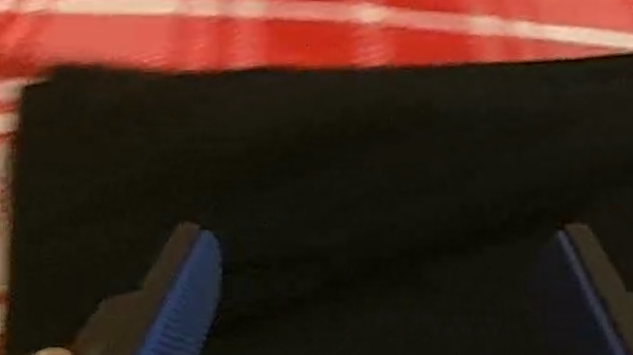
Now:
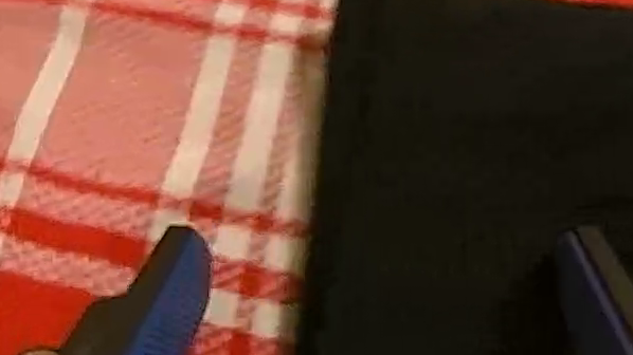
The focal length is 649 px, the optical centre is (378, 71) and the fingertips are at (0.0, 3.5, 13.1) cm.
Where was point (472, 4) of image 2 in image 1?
[107, 95]
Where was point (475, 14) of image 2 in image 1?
[109, 104]
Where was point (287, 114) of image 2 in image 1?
out of view
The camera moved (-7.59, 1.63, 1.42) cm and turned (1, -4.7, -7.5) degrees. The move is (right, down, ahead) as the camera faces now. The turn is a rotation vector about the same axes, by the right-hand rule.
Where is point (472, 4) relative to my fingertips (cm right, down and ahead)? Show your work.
Same point in image 1: (107, 95)
Lens distortion: large, but it has little effect on this depth
Without the rotation = (107, 95) rotated by (-1, 4.7, 7.5) degrees = (166, 74)
Parallax in x = 166 - 472 = -306 px
Pixels from centre = 166 - 378 = -212 px
Depth = (focal length × move right - pixels from centre × move ahead) / parallax = (649 × (-7.59) - (-212) × 1.42) / (-306) = (-4925.91 - (-301.04)) / (-306) = -4624.87 / (-306) = 15.1 cm
Right of the camera = (x - centre x) × depth / focal length = (472 - 378) × 15.1 / 649 = 2.2 cm
Down from the camera = (y - centre y) × depth / focal length = (4 - 71) × 15.1 / 649 = -1.6 cm
From the fingertips = (right, down, depth) - fingertips = (2.2, -1.6, 15.1) - (0.0, 3.5, 13.1) = (2.2, -5.1, 2.0) cm
Would the fingertips close on that exact spot? no
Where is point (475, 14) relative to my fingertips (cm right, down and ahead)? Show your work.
Same point in image 1: (109, 104)
Lens distortion: large, but it has little effect on this depth
Without the rotation = (109, 104) rotated by (-1, 4.7, 7.5) degrees = (167, 83)
Parallax in x = 167 - 475 = -308 px
Pixels from centre = 167 - 378 = -211 px
Depth = (focal length × move right - pixels from centre × move ahead) / parallax = (649 × (-7.59) - (-211) × 1.42) / (-308) = (-4925.91 - (-299.62)) / (-308) = -4626.29 / (-308) = 15.0 cm
Right of the camera = (x - centre x) × depth / focal length = (475 - 378) × 15.0 / 649 = 2.2 cm
Down from the camera = (y - centre y) × depth / focal length = (14 - 71) × 15.0 / 649 = -1.3 cm
From the fingertips = (right, down, depth) - fingertips = (2.2, -1.3, 15.0) - (0.0, 3.5, 13.1) = (2.2, -4.8, 1.9) cm
Would the fingertips close on that exact spot? no
